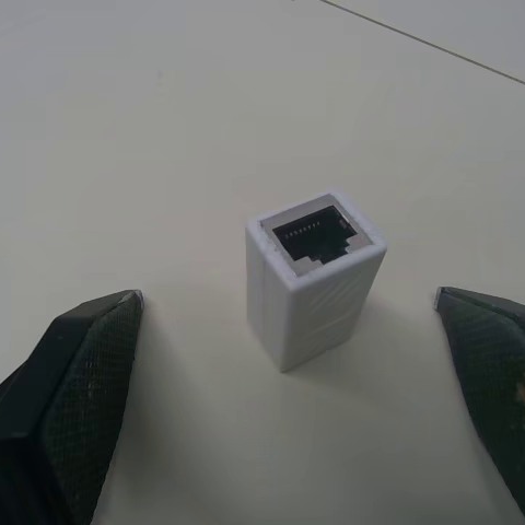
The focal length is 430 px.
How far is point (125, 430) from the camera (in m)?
0.087
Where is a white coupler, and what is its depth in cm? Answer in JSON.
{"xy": [313, 276], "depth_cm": 7.2}
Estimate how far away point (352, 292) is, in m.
0.083
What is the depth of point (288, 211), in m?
0.082
